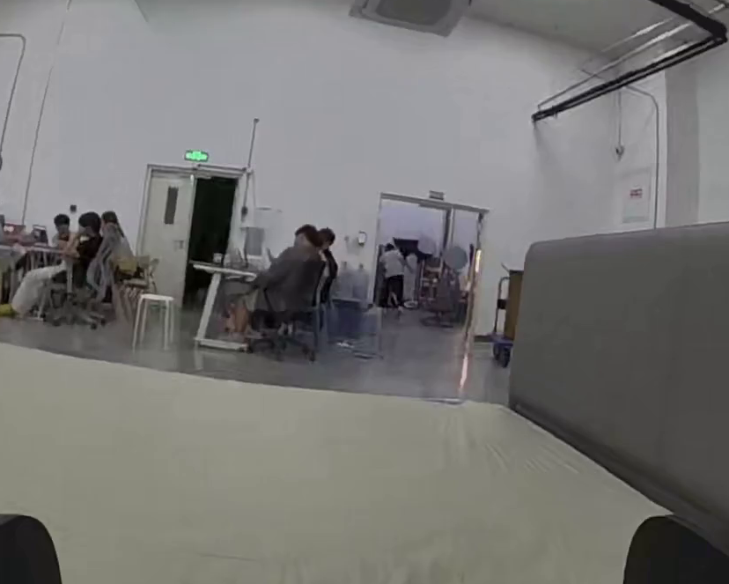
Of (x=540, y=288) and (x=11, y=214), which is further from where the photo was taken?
(x=11, y=214)

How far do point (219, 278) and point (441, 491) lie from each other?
13.155ft

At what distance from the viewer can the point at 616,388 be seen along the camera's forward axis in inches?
37.80

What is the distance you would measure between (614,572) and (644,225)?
26.321 feet

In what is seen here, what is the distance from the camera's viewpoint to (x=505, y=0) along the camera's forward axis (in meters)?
6.742

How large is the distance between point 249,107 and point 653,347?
7120 mm

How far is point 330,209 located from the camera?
727.4 centimetres

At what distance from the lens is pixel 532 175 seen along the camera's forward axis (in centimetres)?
773.2

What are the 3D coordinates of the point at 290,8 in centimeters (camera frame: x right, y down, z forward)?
(-112.0, -444.6, 698.2)

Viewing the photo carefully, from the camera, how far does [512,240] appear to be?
775.2cm

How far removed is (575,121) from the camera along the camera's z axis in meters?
7.783

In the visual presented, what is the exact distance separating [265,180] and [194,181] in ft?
3.479

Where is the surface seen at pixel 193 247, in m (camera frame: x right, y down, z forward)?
(-2.504, -0.651, 7.021)

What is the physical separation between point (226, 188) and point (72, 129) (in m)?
2.642

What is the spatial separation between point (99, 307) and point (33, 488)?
15.763 feet

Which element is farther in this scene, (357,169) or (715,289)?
(357,169)

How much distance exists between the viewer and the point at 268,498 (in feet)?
2.313

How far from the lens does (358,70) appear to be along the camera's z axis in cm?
721.9

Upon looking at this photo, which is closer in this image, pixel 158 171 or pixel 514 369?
pixel 514 369

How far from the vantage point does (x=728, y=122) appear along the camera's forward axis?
20.166 feet

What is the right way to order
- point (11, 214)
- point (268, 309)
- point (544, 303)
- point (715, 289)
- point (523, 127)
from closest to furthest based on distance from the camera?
point (715, 289) < point (544, 303) < point (268, 309) < point (11, 214) < point (523, 127)

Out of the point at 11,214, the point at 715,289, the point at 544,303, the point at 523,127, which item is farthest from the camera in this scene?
the point at 523,127

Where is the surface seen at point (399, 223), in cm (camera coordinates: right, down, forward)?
(53.7, -105.1, 762.0)
